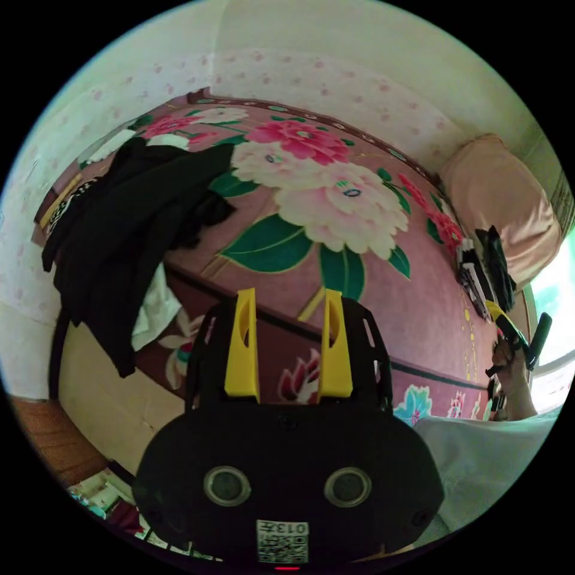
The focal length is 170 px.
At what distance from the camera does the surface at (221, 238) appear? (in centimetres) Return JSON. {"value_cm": 36.2}
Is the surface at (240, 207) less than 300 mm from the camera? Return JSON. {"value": false}
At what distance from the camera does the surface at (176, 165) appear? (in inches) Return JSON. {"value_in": 8.6}
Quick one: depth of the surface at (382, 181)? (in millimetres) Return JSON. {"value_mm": 695}
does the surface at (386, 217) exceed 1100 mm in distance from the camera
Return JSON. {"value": false}
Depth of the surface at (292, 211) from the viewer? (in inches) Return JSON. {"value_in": 17.5}
